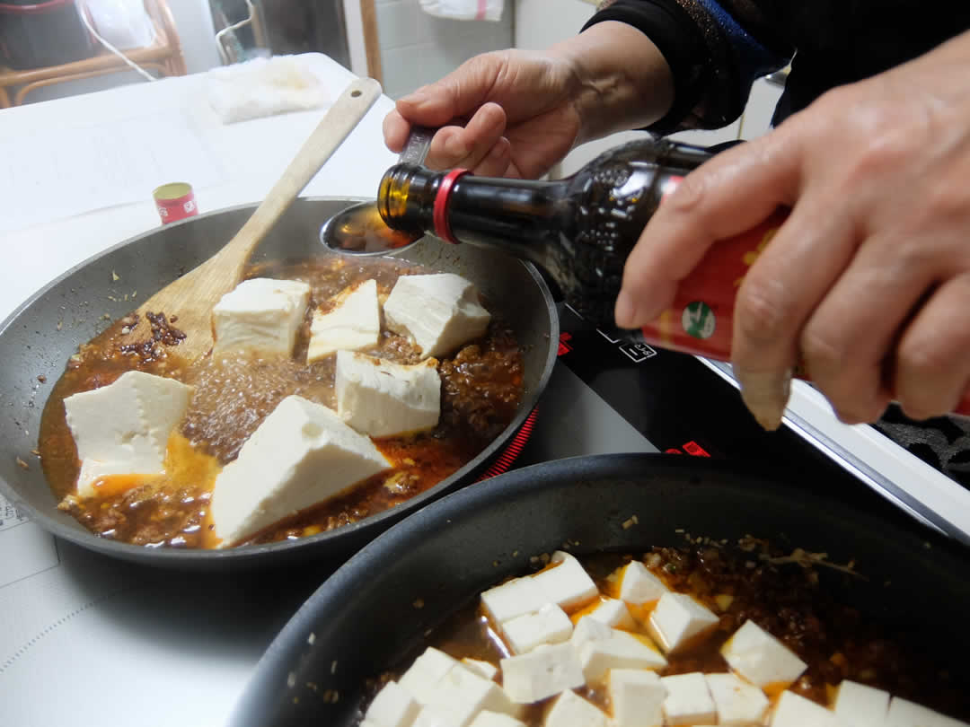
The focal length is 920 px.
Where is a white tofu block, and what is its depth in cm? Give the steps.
Position in the image: (289, 468)
Edges: (214, 513), (353, 431)
Size in pixels = sqrt((353 - 214)^2 + (513 - 431)^2) = 161 px
True size ≈ 8.2 cm
Depth = focal length * true size / size in pixels = 920 * 8.2 / 161 = 46.9 cm
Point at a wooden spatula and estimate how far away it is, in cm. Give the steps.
Position in the image: (240, 249)
Edges: (135, 342), (375, 81)
Size in pixels = sqrt((375 - 135)^2 + (342 - 81)^2) = 355 px
True size ≈ 24.2 cm
Depth = focal length * true size / size in pixels = 920 * 24.2 / 355 = 62.7 cm
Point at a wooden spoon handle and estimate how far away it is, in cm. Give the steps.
Position in the image: (307, 162)
Edges: (233, 255), (374, 81)
Size in pixels = sqrt((374 - 233)^2 + (255 - 81)^2) = 224 px
True size ≈ 16.0 cm
Depth = focal length * true size / size in pixels = 920 * 16.0 / 224 = 65.7 cm
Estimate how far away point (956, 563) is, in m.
0.39
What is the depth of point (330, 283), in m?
0.65
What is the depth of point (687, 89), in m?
0.66
